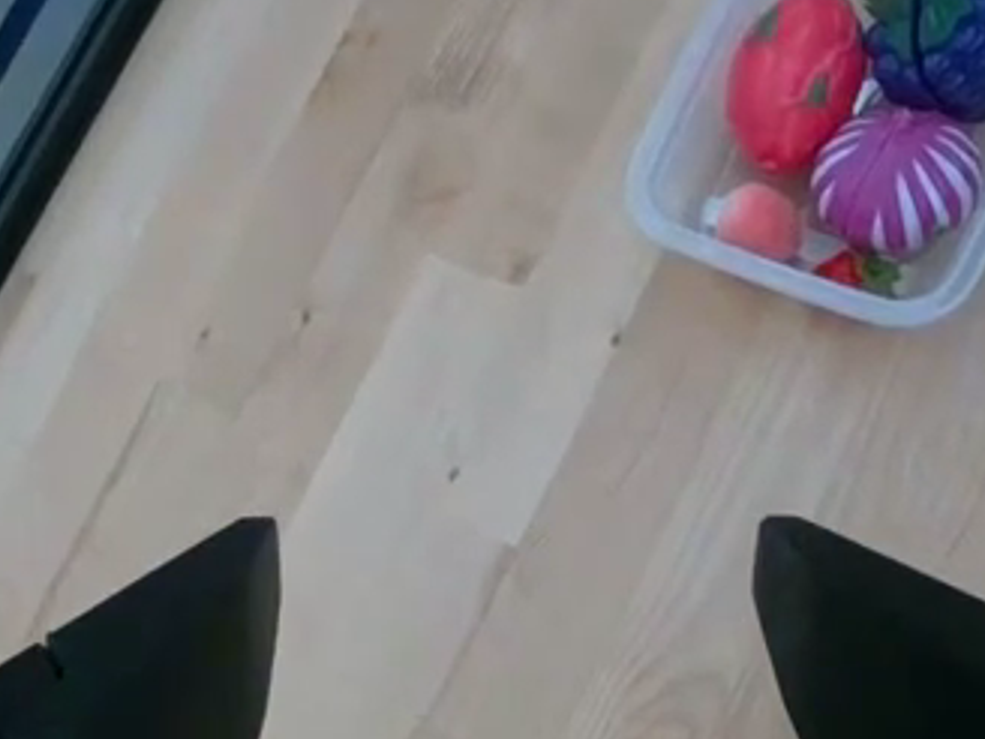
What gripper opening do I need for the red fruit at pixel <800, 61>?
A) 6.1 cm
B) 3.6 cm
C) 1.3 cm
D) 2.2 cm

A)

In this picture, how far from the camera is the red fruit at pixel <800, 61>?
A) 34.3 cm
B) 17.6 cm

A)

